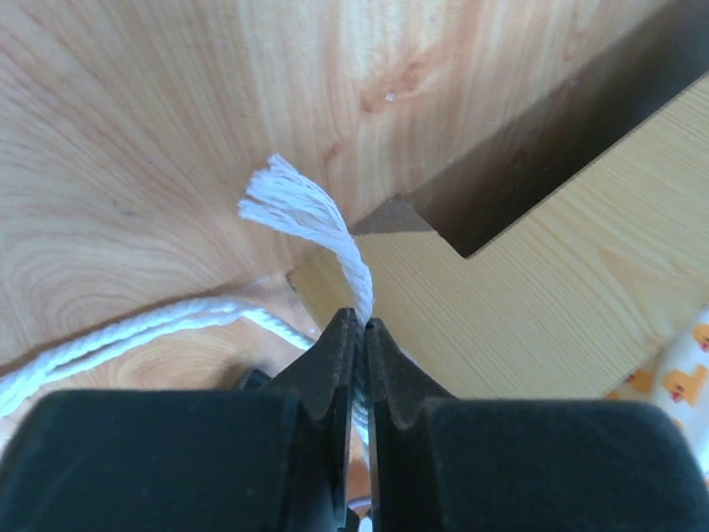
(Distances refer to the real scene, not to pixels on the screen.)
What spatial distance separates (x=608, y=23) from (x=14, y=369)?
0.270m

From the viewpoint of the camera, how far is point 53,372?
0.470 feet

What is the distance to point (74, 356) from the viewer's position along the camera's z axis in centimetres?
14.2

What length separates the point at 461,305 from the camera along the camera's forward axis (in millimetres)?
161

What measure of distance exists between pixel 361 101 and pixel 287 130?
1.08 inches

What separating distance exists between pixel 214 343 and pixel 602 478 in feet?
0.591

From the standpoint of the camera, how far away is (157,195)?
12.1 centimetres

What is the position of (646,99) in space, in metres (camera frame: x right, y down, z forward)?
(0.187, -0.112, 0.280)

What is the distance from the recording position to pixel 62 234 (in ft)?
0.369

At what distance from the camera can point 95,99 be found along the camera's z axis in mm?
95

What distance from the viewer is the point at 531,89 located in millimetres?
194

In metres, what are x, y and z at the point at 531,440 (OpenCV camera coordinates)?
(0.013, 0.013, 0.032)

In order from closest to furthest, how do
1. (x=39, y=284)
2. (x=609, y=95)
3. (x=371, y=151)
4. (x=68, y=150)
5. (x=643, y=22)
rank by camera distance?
(x=68, y=150)
(x=39, y=284)
(x=371, y=151)
(x=643, y=22)
(x=609, y=95)

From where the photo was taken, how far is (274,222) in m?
0.140

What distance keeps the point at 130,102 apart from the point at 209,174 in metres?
0.031

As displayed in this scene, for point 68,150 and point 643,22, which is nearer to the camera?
point 68,150

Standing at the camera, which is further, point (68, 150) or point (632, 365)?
point (632, 365)
